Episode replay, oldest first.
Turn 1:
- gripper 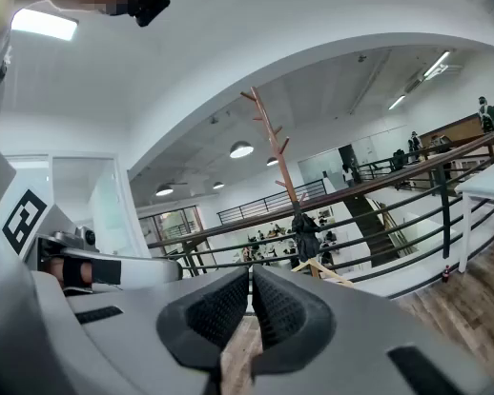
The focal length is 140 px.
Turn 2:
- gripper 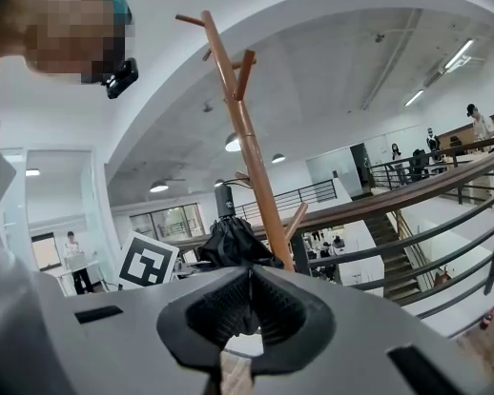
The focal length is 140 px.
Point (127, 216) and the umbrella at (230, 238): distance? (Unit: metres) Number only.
5.4
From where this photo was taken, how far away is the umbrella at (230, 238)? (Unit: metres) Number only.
0.2
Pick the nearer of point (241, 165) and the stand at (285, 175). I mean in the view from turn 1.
stand at (285, 175)
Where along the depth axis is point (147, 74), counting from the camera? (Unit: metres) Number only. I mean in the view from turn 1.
1.4
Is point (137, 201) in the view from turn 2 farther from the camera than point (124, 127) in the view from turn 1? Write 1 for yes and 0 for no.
1
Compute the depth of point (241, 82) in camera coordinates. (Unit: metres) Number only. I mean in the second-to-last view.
1.1
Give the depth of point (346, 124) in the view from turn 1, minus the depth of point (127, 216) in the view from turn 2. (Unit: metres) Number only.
0.8
